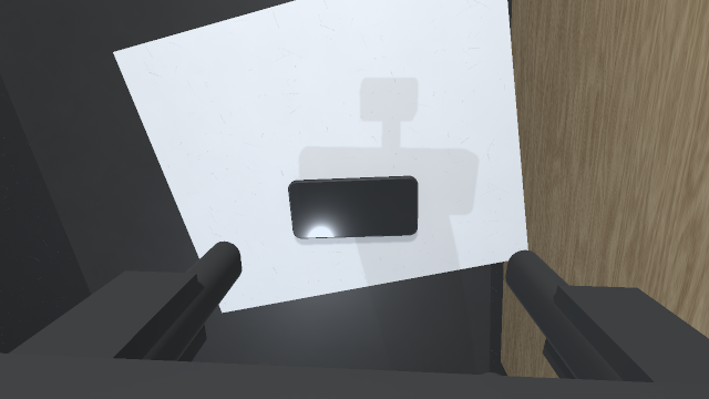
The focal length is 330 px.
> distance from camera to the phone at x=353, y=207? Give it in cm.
It's about 39.7 cm away.
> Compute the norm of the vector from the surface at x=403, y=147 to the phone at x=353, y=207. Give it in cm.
About 9.3 cm, straight-line.
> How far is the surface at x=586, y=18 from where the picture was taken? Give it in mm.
I'd estimate 695 mm.
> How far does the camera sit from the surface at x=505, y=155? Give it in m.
Approximately 0.379 m.
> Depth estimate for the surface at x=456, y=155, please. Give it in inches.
I'd estimate 15.0 in.
